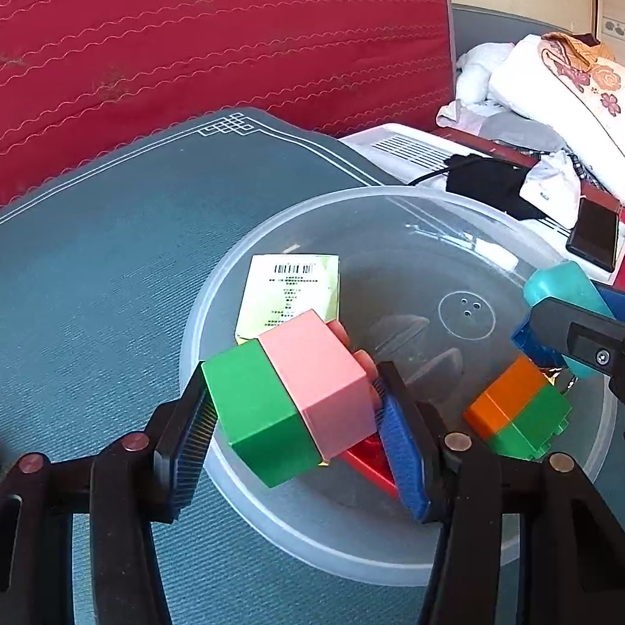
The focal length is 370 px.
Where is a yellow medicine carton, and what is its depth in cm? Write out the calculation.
Pixel: (290, 296)
Endpoints: (242, 298), (338, 298)
Size in pixels = 338 - 242 = 96 px
True size ≈ 4.4 cm
Distance = focal length * true size / size in pixels = 370 * 4.4 / 96 = 17.0 cm
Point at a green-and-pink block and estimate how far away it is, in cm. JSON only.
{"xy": [293, 394], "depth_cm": 8.5}
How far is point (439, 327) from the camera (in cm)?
19.6
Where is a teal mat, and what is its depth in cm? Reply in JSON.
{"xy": [59, 296], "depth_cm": 24.9}
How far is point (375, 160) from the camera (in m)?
0.592
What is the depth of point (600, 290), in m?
0.123
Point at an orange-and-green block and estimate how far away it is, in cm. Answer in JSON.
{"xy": [518, 415], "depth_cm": 12.7}
